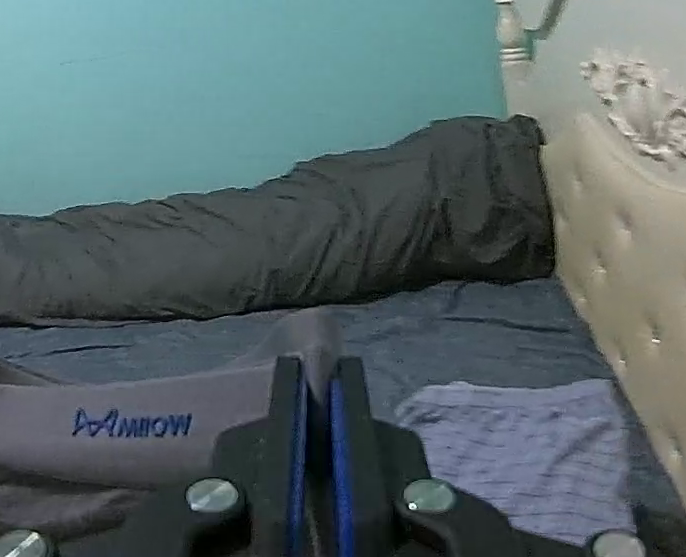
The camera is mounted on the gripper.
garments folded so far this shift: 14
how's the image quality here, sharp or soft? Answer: It's a bit soft and grainy, with fine detail smeared.
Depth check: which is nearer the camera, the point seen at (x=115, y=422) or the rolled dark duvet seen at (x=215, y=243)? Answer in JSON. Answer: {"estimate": "point seen at (x=115, y=422)"}
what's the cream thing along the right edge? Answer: a tufted headboard
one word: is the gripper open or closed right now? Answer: closed
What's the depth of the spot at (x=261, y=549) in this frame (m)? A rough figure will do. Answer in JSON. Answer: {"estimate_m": 0.08}
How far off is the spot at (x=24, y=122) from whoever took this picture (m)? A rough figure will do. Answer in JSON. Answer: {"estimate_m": 1.42}
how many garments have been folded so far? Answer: 14 garments
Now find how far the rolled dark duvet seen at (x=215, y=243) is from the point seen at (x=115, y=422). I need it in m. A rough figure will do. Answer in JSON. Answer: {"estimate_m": 1.12}
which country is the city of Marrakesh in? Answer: Morocco
